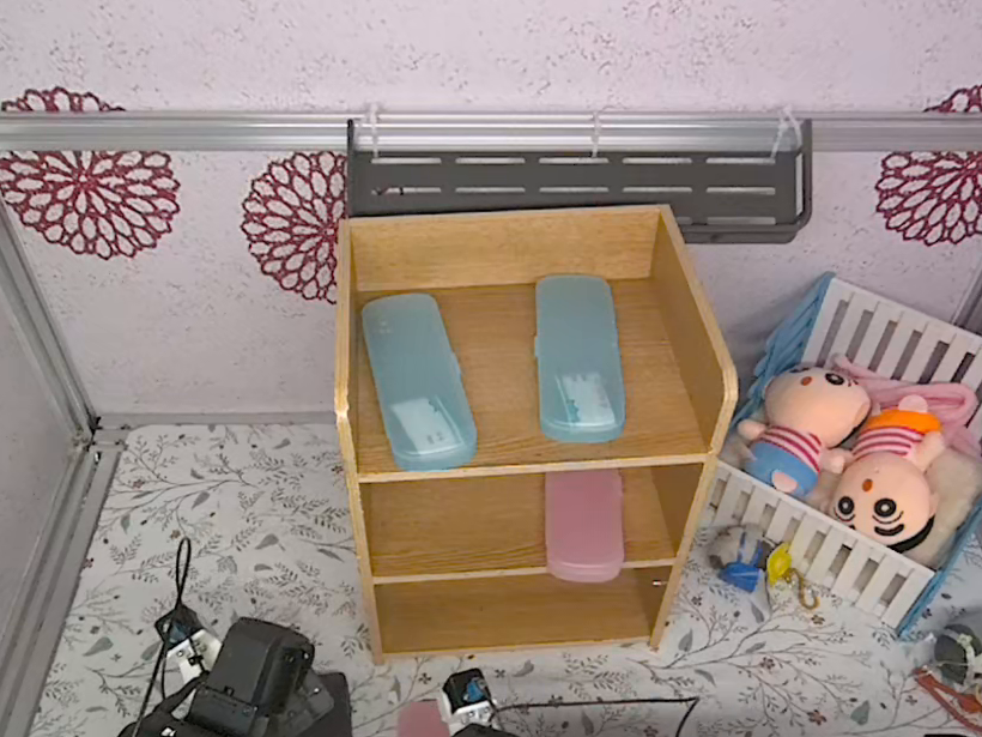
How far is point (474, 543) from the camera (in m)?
0.891
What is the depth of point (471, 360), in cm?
84.3
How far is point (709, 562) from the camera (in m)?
1.068
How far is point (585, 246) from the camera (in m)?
0.881
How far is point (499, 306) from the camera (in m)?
0.883
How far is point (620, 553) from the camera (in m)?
0.863
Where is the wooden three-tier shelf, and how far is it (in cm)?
(456, 565), 87.7 cm
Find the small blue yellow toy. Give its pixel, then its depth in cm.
(770, 562), 104.0 cm
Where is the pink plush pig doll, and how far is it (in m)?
(810, 411), 1.050 m
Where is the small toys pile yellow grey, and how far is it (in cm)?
(976, 688), 96.4 cm
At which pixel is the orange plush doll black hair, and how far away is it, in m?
(897, 484), 0.985 m
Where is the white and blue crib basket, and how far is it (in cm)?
(870, 432), 104.6 cm
